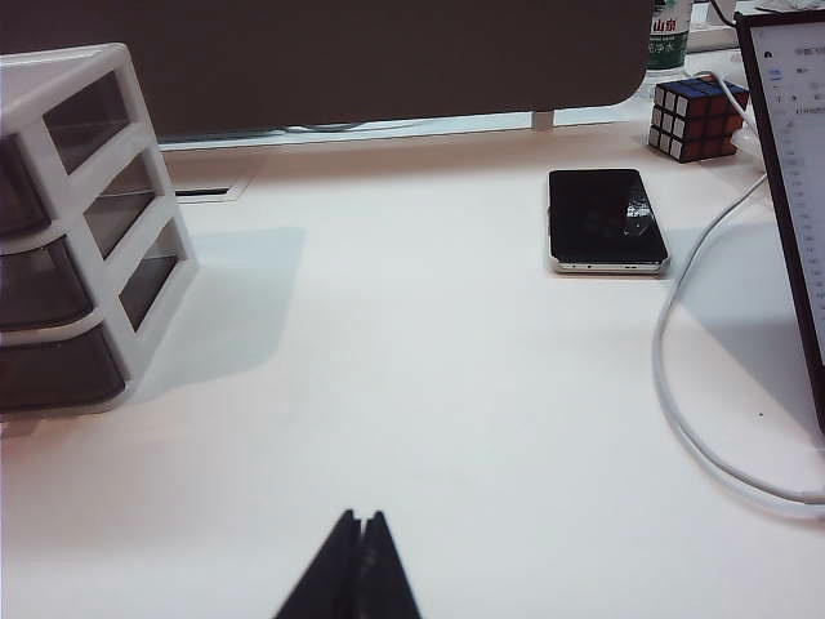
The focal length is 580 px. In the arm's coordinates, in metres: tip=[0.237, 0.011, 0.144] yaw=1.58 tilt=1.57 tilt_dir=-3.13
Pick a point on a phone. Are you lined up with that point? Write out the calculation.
Phone: pixel (603, 219)
Spot straight below the gripper: below the picture
Error right in the picture ≈ 0.131 m
Error up in the picture ≈ 0.345 m
Picture right, in the arm's axes = (cos(yaw), sin(yaw)) = (cos(1.58), sin(1.58)) = (-0.009, 1.000)
Picture up, in the arm's axes = (-sin(yaw), cos(yaw)) = (-1.000, -0.009)
Move = error right × picture right + error up × picture up = 0.131 × (-0.009, 1.000) + 0.345 × (-1.000, -0.009) = (-0.346, 0.128) m
New position = tip + move = (0.237, 0.011) + (-0.346, 0.128) = (-0.109, 0.139) m
Length of the move = √((-0.346)² + 0.128²) = 0.369 m
Lined up (within 0.02 m)? 0.369 ≥ 0.02, so no
